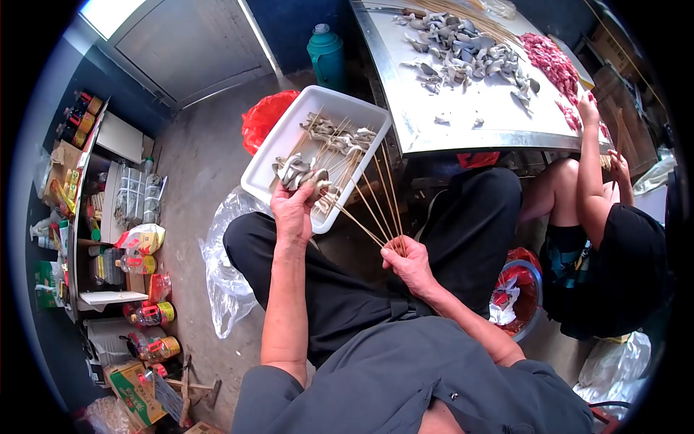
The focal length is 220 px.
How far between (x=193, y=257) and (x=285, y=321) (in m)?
0.82

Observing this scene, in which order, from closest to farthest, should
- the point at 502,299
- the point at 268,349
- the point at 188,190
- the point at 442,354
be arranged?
the point at 442,354
the point at 268,349
the point at 502,299
the point at 188,190

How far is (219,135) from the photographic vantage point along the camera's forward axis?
0.96m

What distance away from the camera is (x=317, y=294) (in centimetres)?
40.5

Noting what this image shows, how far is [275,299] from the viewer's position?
338 mm

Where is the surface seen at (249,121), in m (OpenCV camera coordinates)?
(-0.337, -0.352, 0.668)

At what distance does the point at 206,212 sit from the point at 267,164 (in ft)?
1.78

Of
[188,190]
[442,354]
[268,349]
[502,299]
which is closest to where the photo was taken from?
[442,354]

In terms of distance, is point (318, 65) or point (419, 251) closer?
point (419, 251)

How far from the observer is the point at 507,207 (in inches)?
12.47

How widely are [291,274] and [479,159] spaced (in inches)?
26.19

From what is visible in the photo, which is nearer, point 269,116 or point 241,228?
point 241,228

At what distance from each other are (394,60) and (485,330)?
557 millimetres

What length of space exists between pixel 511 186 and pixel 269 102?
0.78 m

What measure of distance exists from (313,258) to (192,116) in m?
1.30

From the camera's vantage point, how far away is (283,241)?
1.164ft

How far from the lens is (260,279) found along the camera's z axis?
38.3cm

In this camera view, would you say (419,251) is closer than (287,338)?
No

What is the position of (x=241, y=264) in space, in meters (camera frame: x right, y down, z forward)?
(-0.194, 0.077, 0.378)

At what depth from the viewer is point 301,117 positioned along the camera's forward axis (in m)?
0.60

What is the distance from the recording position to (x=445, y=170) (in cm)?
81.1

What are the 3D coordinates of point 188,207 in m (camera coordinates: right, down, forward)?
(-0.784, -0.076, 0.905)

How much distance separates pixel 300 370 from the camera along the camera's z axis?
12.15 inches
